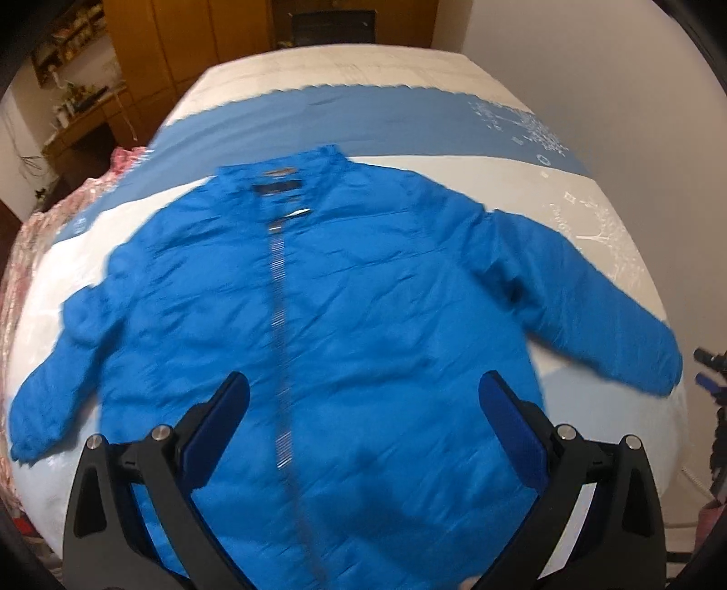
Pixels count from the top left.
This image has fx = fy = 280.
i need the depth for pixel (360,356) 21.0cm.
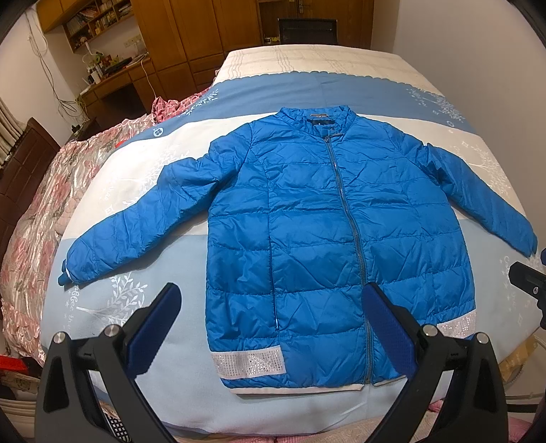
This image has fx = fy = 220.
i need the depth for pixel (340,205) 32.6cm.
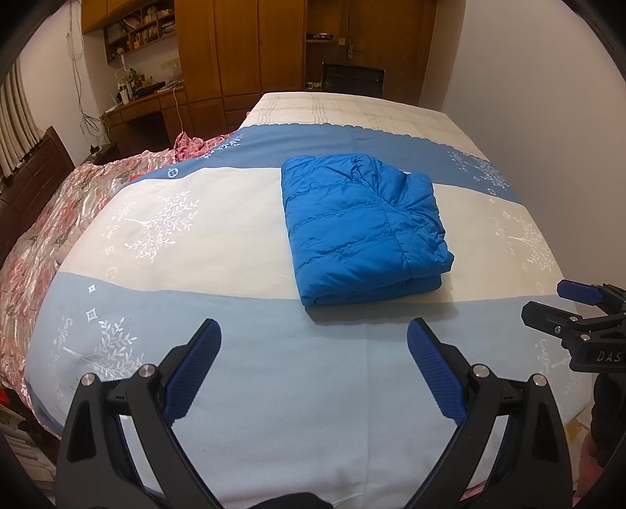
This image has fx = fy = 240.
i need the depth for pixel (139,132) 179.1cm.
